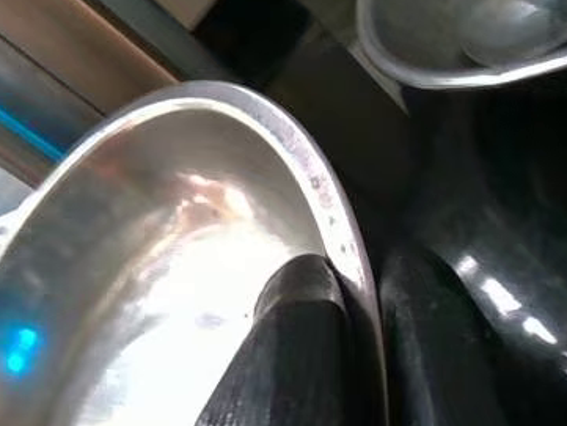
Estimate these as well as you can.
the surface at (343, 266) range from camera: 3.2 in
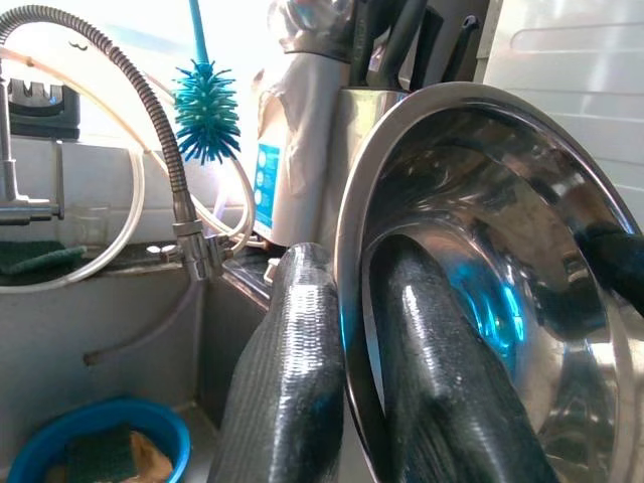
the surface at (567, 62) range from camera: 20.3 in
